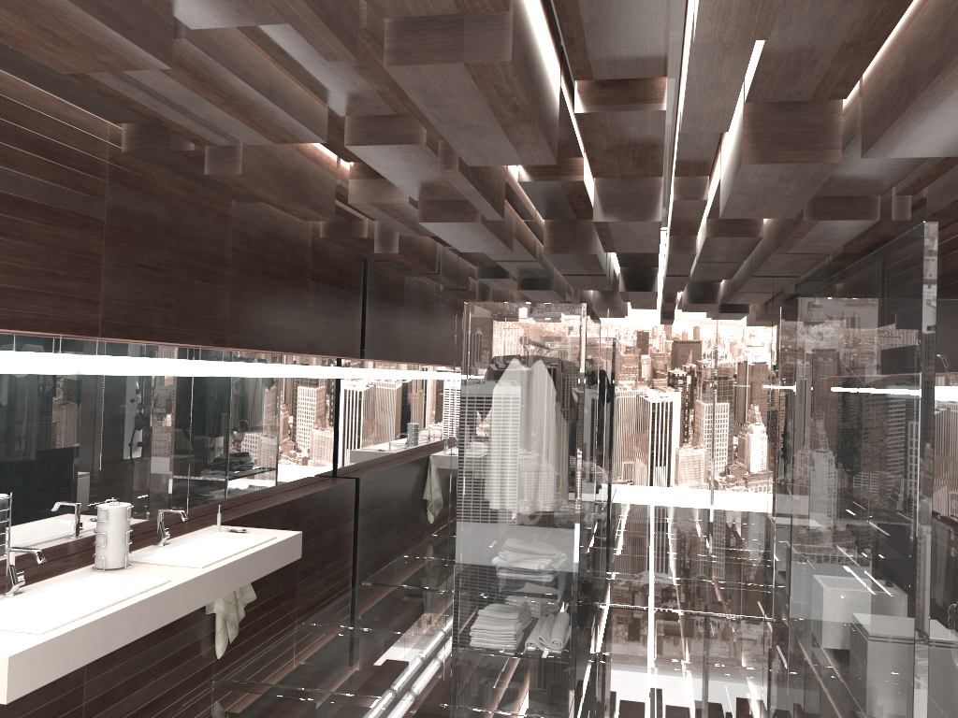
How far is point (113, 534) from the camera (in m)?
3.26
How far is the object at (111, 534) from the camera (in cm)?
332.1
